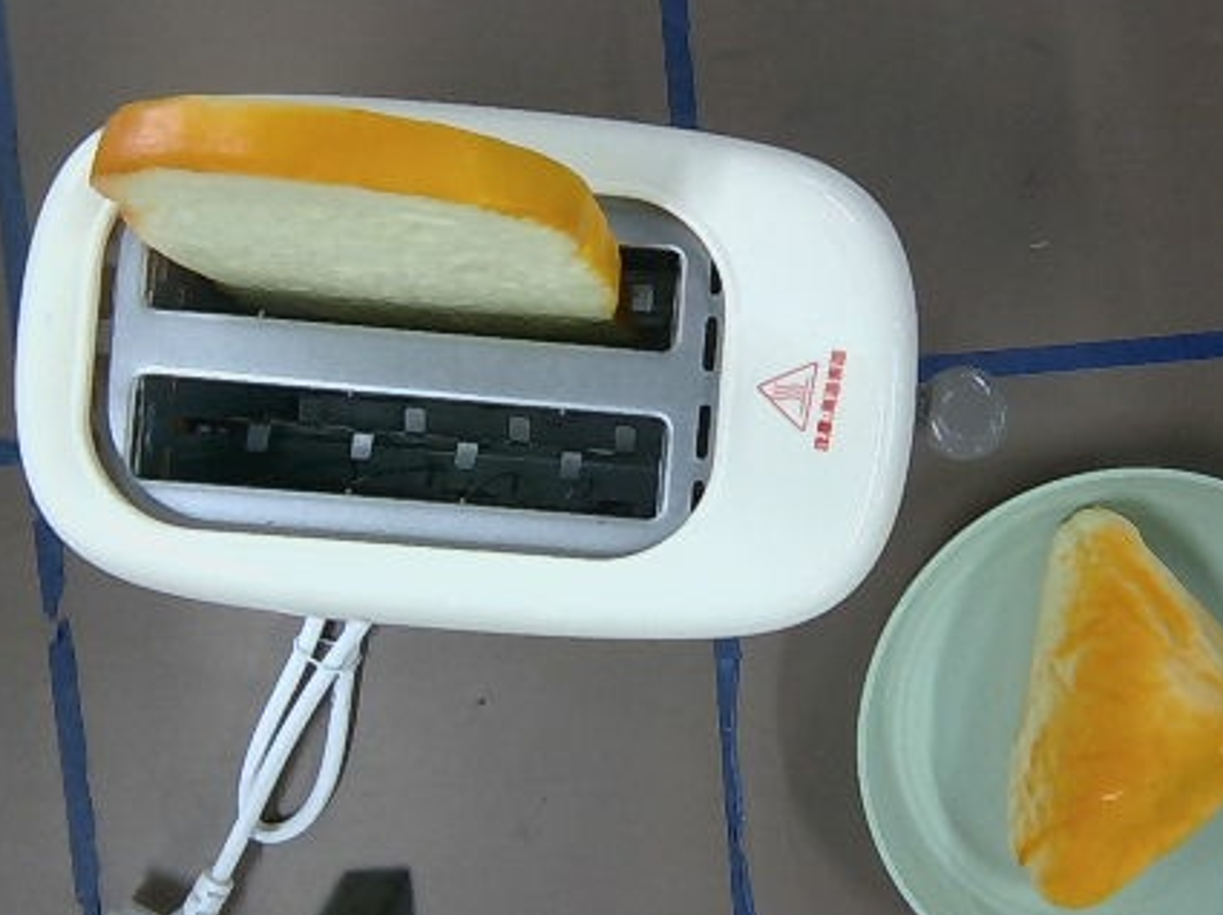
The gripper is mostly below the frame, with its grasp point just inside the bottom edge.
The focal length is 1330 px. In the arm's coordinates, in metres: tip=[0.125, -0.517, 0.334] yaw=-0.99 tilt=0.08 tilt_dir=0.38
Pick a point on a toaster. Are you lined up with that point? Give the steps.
Toaster: pixel (686, 470)
Spot straight below the gripper: (754, 634)
Gap right in the image ~ -0.016 m
Gap up in the image ~ 0.041 m
Image right, in the arm's axes = (cos(yaw), sin(yaw)) = (cos(-0.99), sin(-0.99)) = (0.549, -0.836)
Image up, in the arm's axes = (-sin(yaw), cos(yaw)) = (0.836, 0.549)
Move = gap right * image right + gap up * image up = -0.016 * (0.549, -0.836) + 0.041 * (0.836, 0.549) = (0.025, 0.036) m
Target = tip + move = (0.125, -0.517) + (0.025, 0.036) = (0.150, -0.481) m
Length of the move = sqrt(0.025**2 + 0.036**2) = 0.044 m
Lined up (within 0.02 m)? 0.044 >= 0.02, so no
